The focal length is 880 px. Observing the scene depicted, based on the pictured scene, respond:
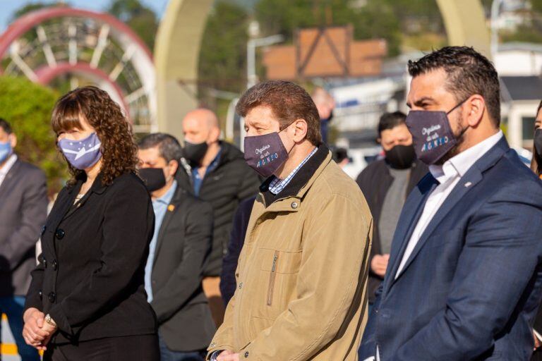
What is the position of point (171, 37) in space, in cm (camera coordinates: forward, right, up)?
(1750, -197, 284)

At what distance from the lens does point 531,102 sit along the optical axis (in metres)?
39.8

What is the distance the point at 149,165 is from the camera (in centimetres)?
627

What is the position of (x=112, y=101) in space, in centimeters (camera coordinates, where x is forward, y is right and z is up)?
(450, -81, 41)

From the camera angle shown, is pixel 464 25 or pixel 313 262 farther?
pixel 464 25

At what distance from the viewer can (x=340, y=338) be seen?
354 cm

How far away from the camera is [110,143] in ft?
14.5

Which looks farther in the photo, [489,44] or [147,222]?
[489,44]

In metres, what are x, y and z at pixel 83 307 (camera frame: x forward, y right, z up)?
(4.12, -0.88, -0.59)

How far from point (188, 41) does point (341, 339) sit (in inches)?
581

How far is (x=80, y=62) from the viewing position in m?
30.5

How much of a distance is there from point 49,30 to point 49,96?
732 cm

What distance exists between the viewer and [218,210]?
7125 millimetres

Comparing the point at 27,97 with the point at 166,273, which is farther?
the point at 27,97

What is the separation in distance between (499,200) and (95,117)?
227 cm

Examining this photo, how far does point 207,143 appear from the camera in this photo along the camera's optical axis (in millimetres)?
7465

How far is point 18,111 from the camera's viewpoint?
2206cm

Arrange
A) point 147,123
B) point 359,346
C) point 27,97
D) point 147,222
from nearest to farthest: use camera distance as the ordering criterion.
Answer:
point 359,346 < point 147,222 < point 27,97 < point 147,123

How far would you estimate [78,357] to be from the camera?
4230 mm

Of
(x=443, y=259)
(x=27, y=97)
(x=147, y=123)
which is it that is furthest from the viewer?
(x=147, y=123)

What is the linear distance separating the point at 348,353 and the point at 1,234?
3957 mm

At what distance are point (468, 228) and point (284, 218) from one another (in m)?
0.93

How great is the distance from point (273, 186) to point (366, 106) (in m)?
56.4
